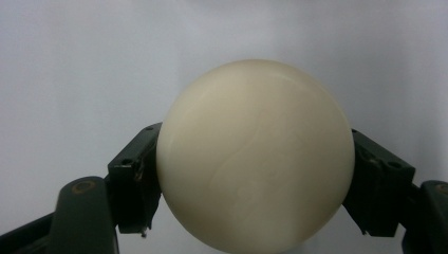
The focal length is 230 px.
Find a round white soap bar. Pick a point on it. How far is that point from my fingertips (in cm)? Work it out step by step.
Where the fingertips would meet: pixel (241, 140), depth ≈ 11.2 cm
Round white soap bar: pixel (256, 150), depth ≈ 5.9 cm
Ahead = object depth - fingertip depth = 5.9 - 11.2 = -5.3 cm
Right of the fingertips ≈ 0.0 cm
Down from the fingertips ≈ 0.0 cm
Straight-line distance = sqrt(ahead^2 + right^2 + down^2) = sqrt((-5.3)^2 + 0.0^2 + 0.0^2) = 5.3 cm
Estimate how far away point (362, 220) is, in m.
0.07
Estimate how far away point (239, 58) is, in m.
0.12
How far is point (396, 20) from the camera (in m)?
0.11
